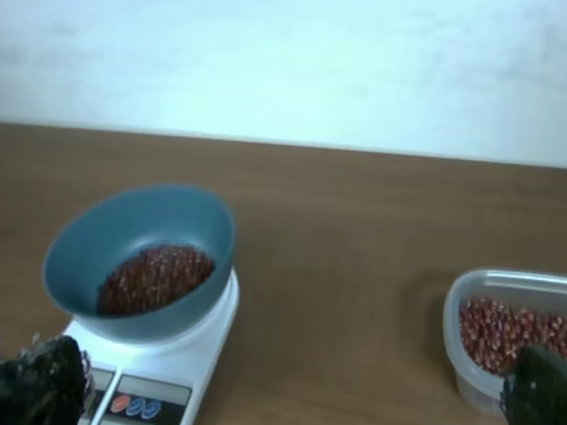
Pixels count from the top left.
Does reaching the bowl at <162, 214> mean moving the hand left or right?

The answer is left.

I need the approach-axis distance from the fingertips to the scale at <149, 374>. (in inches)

It's 8.5in.

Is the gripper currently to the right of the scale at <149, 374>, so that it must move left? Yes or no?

yes

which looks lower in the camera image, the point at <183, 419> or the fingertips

The point at <183, 419> is lower in the camera image.

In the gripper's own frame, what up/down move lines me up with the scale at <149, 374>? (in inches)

You'd move 9.0in down.

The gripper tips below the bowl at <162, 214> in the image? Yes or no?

Yes.

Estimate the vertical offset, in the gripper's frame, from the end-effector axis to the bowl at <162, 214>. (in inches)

Move the gripper 5.5in down.

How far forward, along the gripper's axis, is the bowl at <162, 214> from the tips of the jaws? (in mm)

351mm.

